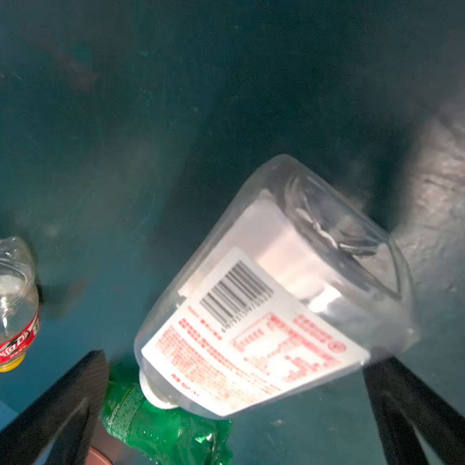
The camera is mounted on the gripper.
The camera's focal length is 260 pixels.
Would moving right or moving left take the gripper toward the green bottle?
Answer:
Left
Does 8 centimetres of forward motion undershoot the green bottle, in terms of where the gripper's fingertips end up? (yes/no)
Answer:
No
